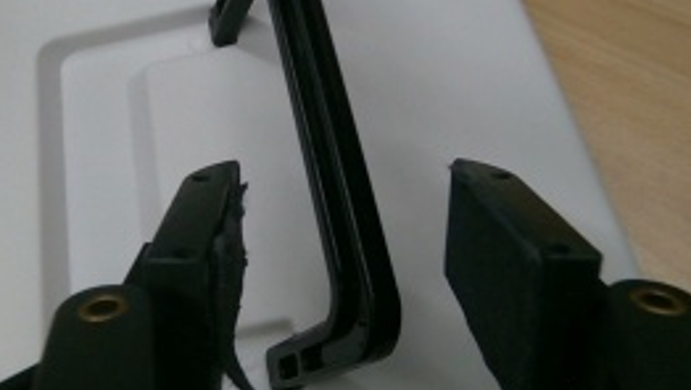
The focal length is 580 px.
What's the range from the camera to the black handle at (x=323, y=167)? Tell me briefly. About 9.0 centimeters.
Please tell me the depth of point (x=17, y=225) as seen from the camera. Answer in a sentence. It's about 14.4 centimeters away.
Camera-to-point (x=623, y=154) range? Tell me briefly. Maybe 18.2 centimeters.
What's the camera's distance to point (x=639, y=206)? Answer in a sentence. Its depth is about 17.6 centimeters.
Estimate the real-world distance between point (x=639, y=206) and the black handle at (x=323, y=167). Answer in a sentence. I'd say 12.5 centimeters.
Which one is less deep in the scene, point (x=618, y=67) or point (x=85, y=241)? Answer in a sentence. I'd say point (x=85, y=241).
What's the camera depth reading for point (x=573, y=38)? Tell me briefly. Maybe 19.5 centimeters.
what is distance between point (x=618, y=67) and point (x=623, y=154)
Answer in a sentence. The distance is about 3.1 centimeters.
